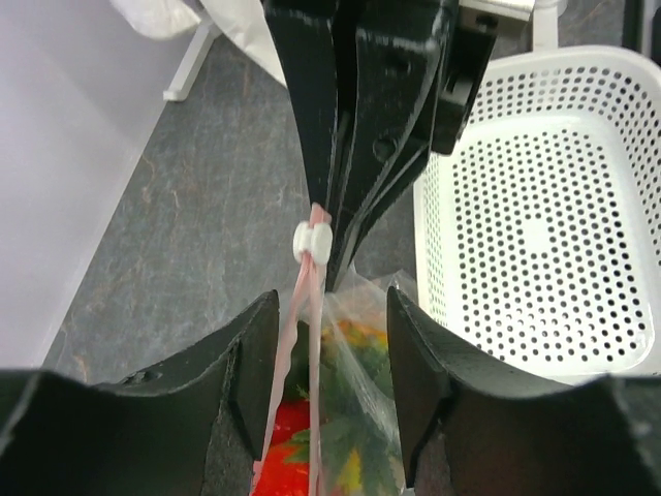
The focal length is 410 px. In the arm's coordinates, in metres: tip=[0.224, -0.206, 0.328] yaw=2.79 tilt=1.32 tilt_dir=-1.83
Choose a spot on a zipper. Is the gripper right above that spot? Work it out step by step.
Zipper: at (312, 241)
Spot straight below the gripper: (436, 383)
Offset right in the image ≈ -0.007 m
Offset up in the image ≈ 0.022 m
Image right, in the arm's axes = (cos(yaw), sin(yaw)) = (cos(2.79), sin(2.79)) = (-0.939, 0.344)
Image up, in the arm's axes = (-sin(yaw), cos(yaw)) = (-0.344, -0.939)
Move = offset right × image right + offset up × image up = -0.007 × (-0.939, 0.344) + 0.022 × (-0.344, -0.939) = (-0.001, -0.023) m
Goal = tip + move = (0.224, -0.206) + (-0.001, -0.023) = (0.223, -0.229) m
Length of the move = √((-0.001)² + (-0.023)²) = 0.023 m
Lined up (within 0.02 m)? 0.023 ≥ 0.02, so no
